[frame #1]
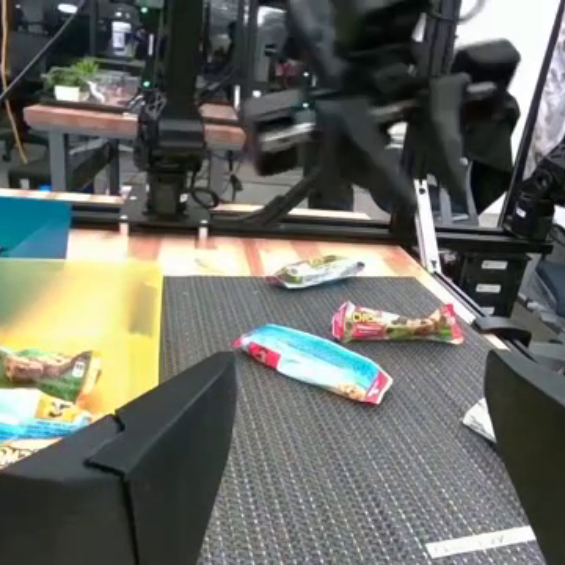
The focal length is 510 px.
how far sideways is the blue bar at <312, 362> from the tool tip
Left: 1.6 cm

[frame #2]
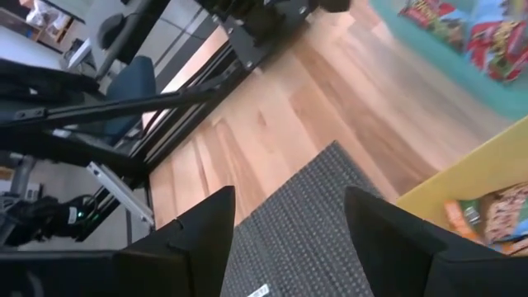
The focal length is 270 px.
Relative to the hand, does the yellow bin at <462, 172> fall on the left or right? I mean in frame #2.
Right

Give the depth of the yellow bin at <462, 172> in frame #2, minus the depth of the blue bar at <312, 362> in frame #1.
-24.4 cm

